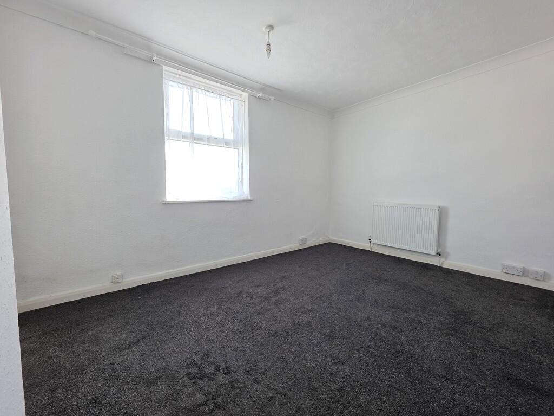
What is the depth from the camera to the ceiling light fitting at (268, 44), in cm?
177.0
